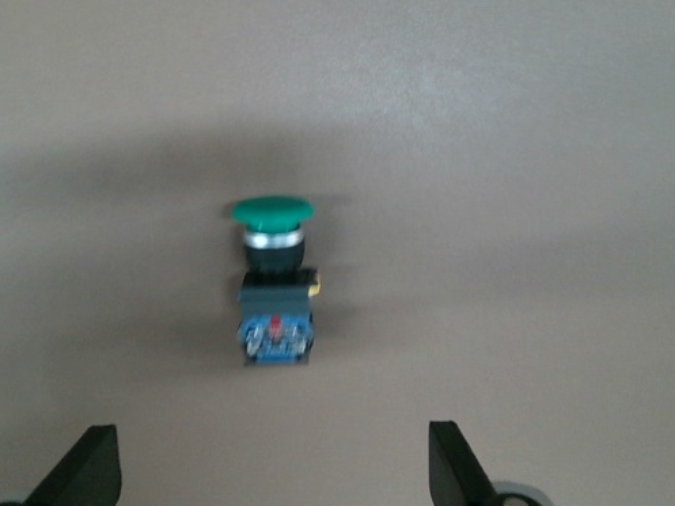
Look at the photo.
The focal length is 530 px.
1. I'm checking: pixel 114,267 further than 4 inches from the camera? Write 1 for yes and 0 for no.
1
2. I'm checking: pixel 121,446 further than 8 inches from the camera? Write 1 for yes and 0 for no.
1
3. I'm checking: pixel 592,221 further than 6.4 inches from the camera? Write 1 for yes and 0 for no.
1
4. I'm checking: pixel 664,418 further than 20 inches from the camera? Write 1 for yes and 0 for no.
0
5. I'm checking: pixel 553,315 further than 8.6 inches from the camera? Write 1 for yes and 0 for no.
1
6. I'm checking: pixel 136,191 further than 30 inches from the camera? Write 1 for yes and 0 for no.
0
